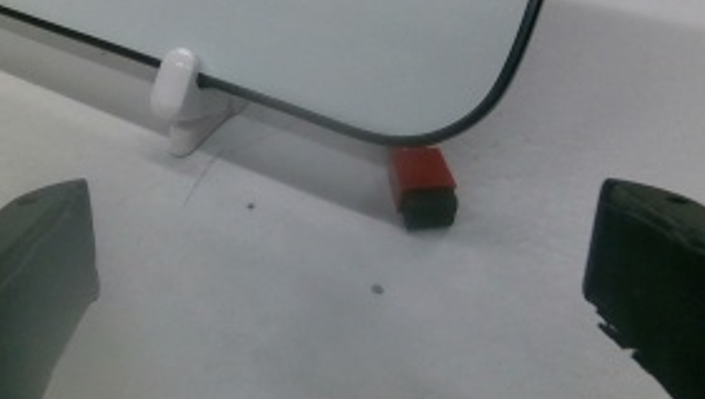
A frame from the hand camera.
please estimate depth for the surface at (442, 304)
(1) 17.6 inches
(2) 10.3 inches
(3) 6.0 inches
3
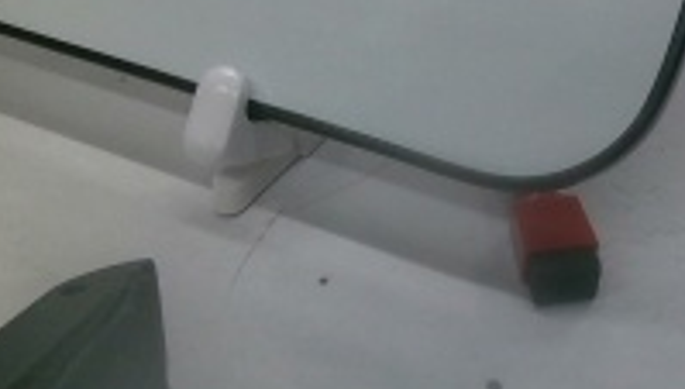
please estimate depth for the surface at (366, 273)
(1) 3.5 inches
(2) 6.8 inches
2
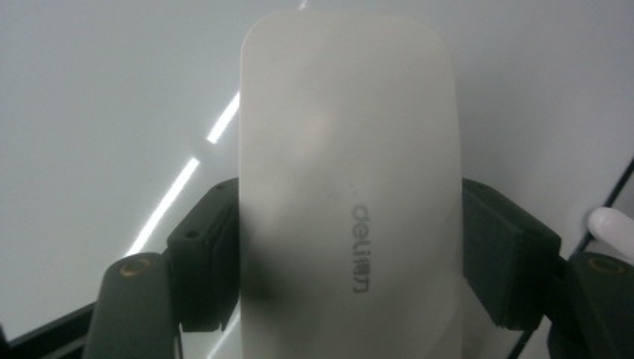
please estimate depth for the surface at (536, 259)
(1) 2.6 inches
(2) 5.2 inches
1
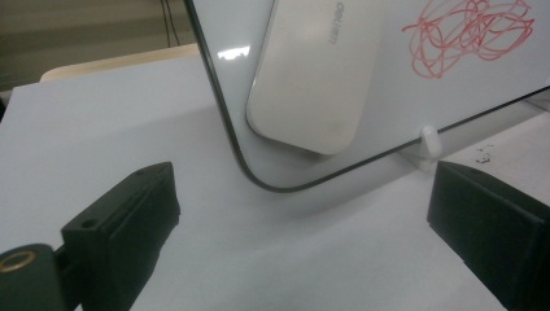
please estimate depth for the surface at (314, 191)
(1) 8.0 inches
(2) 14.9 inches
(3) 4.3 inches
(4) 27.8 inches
1
